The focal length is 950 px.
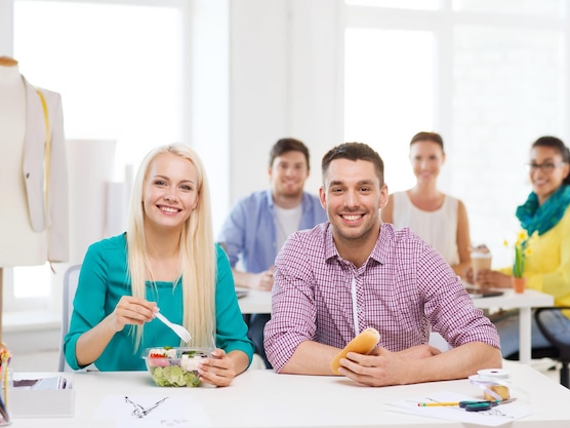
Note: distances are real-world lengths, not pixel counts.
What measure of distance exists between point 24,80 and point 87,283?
3.39 ft

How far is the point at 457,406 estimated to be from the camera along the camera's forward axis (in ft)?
6.89

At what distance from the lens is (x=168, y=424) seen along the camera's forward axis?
1.94 meters

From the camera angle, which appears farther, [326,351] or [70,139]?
[70,139]

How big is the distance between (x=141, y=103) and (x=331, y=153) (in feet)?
9.18

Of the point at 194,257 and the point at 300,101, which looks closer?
the point at 194,257

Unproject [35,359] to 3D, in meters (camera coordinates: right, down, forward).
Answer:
(-1.23, 0.72, 4.67)

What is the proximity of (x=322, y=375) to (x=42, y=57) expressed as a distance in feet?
10.6

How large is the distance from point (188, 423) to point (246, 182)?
316cm

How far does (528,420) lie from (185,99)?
3733 mm

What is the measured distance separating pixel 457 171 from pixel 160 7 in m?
2.06

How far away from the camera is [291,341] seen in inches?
97.7

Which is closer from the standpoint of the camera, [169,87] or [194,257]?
[194,257]

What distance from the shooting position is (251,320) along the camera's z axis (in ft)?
14.0

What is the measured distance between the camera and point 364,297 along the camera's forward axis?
8.82ft

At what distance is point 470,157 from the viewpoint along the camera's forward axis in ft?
19.4

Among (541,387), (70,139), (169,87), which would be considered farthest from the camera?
(169,87)

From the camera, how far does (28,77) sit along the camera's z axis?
506cm

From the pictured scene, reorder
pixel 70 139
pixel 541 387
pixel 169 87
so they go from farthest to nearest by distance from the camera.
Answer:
pixel 169 87
pixel 70 139
pixel 541 387

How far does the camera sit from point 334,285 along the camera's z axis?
269 cm

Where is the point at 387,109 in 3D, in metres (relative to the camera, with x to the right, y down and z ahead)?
(0.61, -0.63, 5.70)

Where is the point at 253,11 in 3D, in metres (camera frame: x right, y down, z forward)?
(-0.16, -1.06, 4.99)

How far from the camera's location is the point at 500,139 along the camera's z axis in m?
5.97
